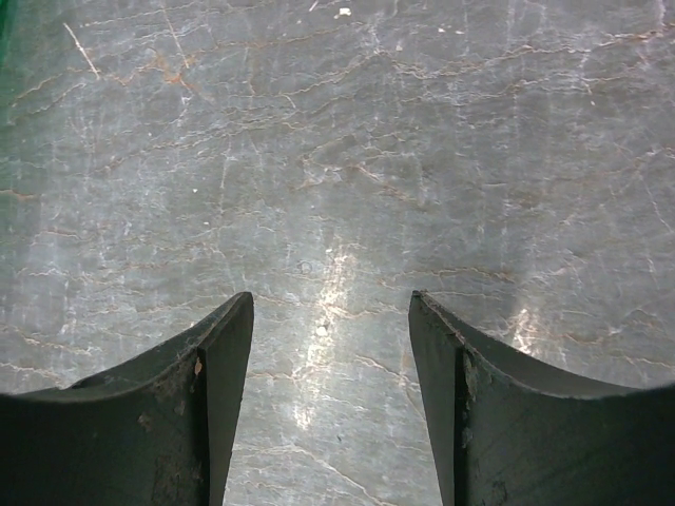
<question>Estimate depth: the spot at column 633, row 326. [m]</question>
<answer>Its depth is about 0.201 metres.</answer>
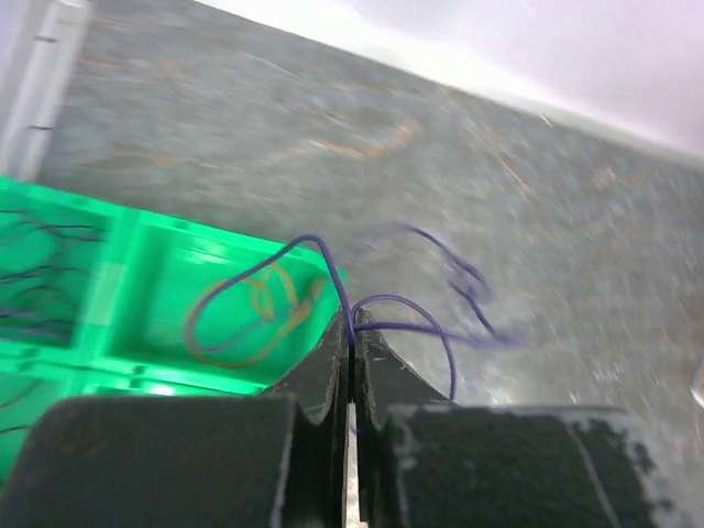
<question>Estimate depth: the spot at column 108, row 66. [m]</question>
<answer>Its depth is about 0.410 metres.</answer>
